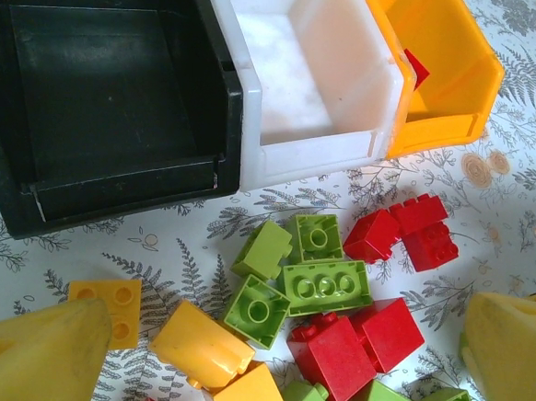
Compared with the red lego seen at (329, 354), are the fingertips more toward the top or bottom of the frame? top
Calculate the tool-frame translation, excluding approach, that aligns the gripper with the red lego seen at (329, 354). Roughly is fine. 3 cm to the right; 11 cm down
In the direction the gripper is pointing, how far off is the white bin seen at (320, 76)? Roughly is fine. approx. 25 cm
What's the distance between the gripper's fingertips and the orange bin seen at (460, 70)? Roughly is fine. approx. 32 cm
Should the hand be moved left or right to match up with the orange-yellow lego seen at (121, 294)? left
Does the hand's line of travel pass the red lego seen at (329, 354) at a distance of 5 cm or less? nope
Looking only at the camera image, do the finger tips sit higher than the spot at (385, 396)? yep
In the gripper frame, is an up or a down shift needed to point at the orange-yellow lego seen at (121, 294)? down
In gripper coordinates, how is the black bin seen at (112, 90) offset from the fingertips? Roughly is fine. 12 cm to the left; 2 cm up; 18 cm forward
